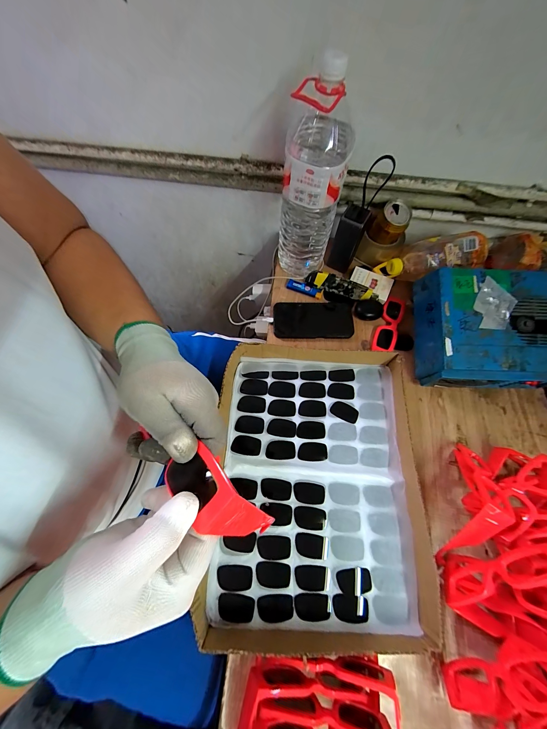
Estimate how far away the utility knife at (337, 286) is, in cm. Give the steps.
Edges: (304, 280), (378, 296)
Real size across the view ~ 16.2 cm
Apparent size = sqrt((378 - 304)**2 + (296 - 280)**2) = 76 px
Focal length ~ 260 px
Distance from the camera = focal length * real size / apparent size = 260 * 16.2 / 76 = 55.4 cm
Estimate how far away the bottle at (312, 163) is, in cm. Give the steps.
Edges: (331, 49), (303, 279)
Real size across the view ~ 40.9 cm
Apparent size = sqrt((331 - 303)**2 + (279 - 49)**2) = 232 px
Distance from the camera = focal length * real size / apparent size = 260 * 40.9 / 232 = 45.8 cm
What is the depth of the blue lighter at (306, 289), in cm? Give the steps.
Edges: (286, 283), (322, 295)
Real size across the view ~ 8.4 cm
Apparent size = sqrt((322 - 286)**2 + (295 - 283)**2) = 38 px
Distance from the camera = focal length * real size / apparent size = 260 * 8.4 / 38 = 57.5 cm
